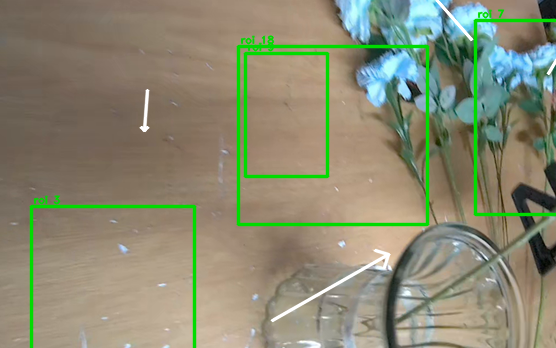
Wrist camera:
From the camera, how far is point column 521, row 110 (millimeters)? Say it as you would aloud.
five hundred eighty-one millimetres
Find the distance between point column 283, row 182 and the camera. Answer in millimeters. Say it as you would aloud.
three hundred ninety-five millimetres
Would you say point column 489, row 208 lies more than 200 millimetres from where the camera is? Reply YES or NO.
YES
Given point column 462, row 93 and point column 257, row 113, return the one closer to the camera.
point column 257, row 113
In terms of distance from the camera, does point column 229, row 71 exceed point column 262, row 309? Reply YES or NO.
YES
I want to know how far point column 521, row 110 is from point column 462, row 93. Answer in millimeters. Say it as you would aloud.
one hundred fifty-six millimetres
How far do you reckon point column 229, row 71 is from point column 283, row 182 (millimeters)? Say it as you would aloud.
one hundred fourteen millimetres
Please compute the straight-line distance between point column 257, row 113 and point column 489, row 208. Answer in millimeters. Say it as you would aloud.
three hundred forty-seven millimetres
